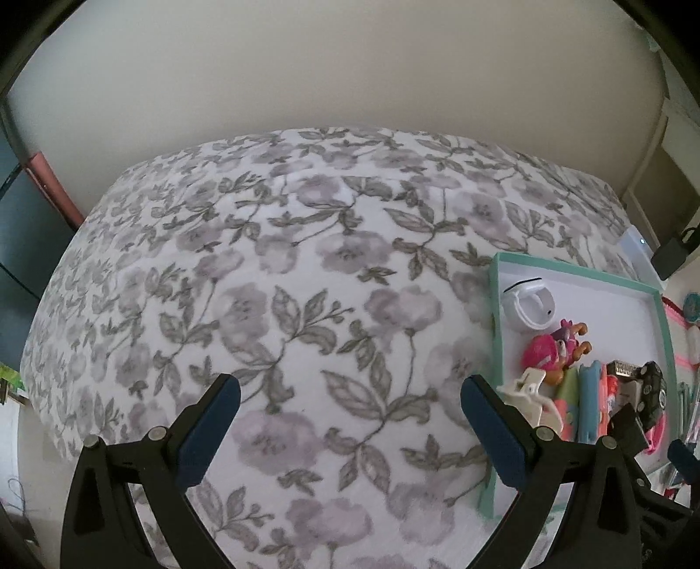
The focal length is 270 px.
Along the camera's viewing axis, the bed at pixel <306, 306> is 25 centimetres out.
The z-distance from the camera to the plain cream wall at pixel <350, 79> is 35 centimetres.
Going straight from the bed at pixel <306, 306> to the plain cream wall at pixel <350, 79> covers 41 centimetres.
